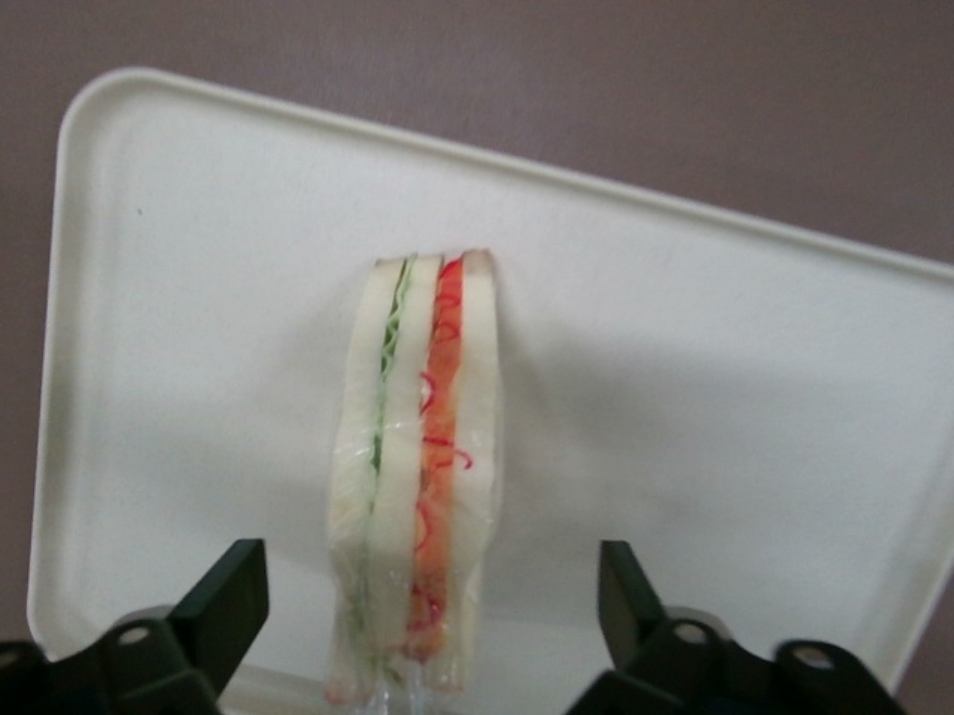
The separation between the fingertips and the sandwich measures 2.2 cm.
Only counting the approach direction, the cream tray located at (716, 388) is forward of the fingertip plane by 7.5 cm.
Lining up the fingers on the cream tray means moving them 10.7 cm right and 3.1 cm up.
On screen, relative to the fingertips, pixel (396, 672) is lower.
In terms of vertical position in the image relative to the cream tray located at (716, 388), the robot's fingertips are further down.
